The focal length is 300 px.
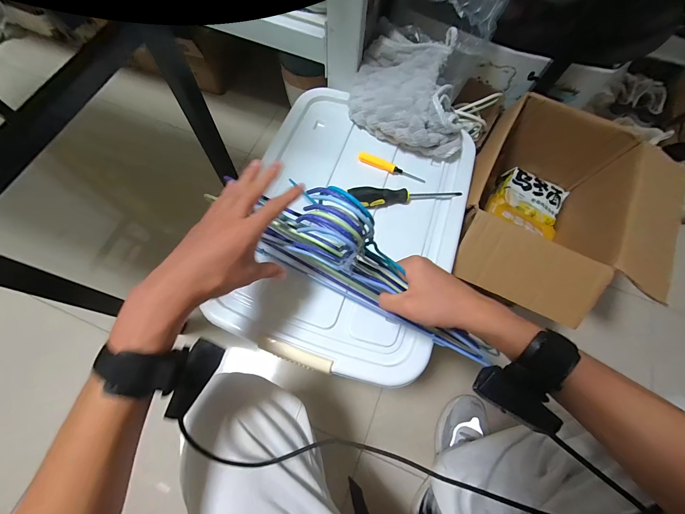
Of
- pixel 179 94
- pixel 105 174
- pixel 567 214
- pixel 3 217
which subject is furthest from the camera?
pixel 105 174

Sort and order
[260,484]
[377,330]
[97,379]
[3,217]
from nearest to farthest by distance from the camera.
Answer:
[97,379] → [260,484] → [377,330] → [3,217]

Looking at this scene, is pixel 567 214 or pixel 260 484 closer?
pixel 260 484

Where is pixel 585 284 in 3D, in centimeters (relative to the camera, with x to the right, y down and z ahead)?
(39.5, 4.5, 48.3)

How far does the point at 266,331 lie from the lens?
0.44 m

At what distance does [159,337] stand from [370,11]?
68.5cm

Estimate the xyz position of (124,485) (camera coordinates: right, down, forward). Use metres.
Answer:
(-0.183, 0.191, 0.249)

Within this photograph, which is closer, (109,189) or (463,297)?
(463,297)

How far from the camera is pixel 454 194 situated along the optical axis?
1.749 ft

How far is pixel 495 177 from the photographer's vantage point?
758mm

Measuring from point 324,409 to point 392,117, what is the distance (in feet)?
1.99

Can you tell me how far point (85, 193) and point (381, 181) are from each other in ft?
5.43

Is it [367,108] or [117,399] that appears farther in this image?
[367,108]

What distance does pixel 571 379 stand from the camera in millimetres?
262

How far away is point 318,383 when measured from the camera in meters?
0.66

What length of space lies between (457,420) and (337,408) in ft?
0.84

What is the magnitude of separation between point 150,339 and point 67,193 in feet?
5.56

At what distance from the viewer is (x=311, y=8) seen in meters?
0.56

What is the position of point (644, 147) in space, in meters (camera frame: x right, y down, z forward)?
(0.603, -0.219, 0.594)

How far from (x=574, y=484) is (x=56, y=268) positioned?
2102mm

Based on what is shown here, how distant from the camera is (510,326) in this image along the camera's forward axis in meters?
0.28

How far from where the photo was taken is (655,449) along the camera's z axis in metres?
0.22

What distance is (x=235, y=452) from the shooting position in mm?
346
